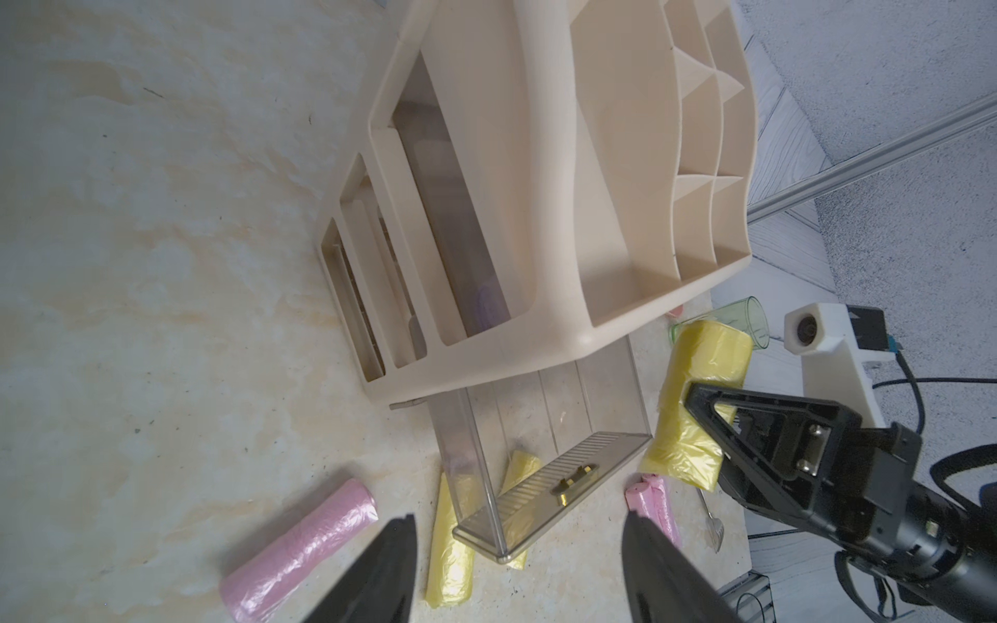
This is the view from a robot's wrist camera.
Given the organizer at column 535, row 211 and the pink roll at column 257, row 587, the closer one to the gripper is the organizer.
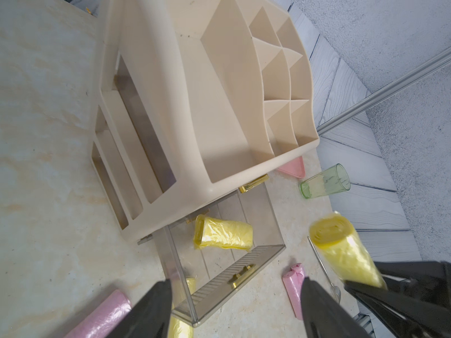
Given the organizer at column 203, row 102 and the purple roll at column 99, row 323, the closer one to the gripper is the organizer.
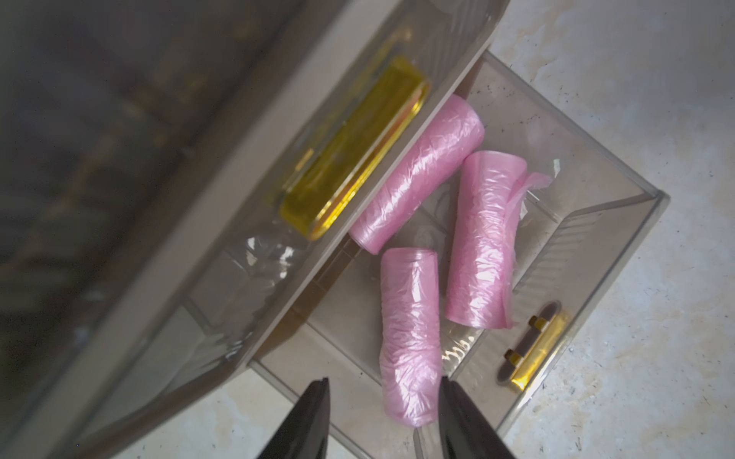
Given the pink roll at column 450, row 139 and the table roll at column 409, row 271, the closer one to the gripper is the table roll.
